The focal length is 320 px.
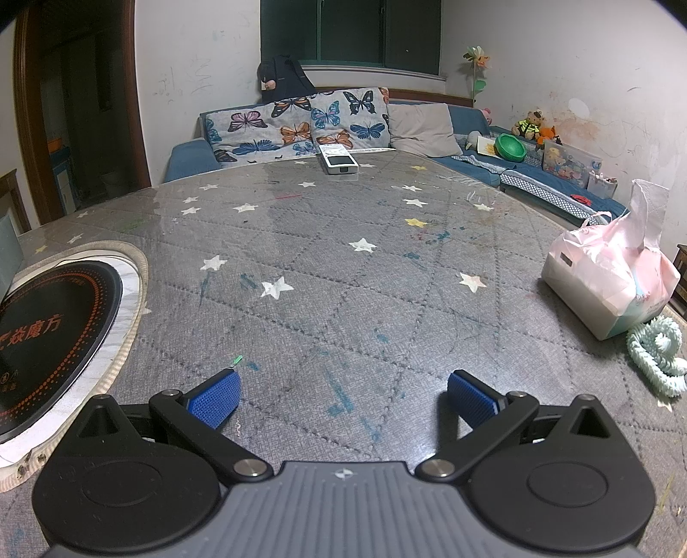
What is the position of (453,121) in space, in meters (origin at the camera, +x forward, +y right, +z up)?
(2.286, 0.919, 1.465)

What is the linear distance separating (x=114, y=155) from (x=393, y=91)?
2.843 metres

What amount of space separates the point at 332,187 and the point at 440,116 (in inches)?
89.22

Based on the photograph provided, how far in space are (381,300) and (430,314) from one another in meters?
0.034

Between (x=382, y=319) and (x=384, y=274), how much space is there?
5.1cm

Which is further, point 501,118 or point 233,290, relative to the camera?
point 501,118

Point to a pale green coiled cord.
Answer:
(655, 356)

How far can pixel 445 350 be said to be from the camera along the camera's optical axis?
177 millimetres

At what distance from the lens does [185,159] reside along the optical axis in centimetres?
114.9

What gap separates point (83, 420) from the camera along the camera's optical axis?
61 millimetres

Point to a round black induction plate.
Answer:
[47,331]

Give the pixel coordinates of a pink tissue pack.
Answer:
(614, 275)

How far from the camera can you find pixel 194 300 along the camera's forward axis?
21.2 centimetres

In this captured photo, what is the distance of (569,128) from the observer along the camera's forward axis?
1.913m

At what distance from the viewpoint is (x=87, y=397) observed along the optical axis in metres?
0.140

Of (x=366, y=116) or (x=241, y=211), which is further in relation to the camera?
(x=366, y=116)

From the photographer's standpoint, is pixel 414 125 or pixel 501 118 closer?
pixel 414 125

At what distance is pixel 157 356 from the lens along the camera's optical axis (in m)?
0.169

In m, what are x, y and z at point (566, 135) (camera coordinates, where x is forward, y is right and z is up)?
(1.977, 1.897, 1.367)

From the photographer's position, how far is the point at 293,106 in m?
1.636
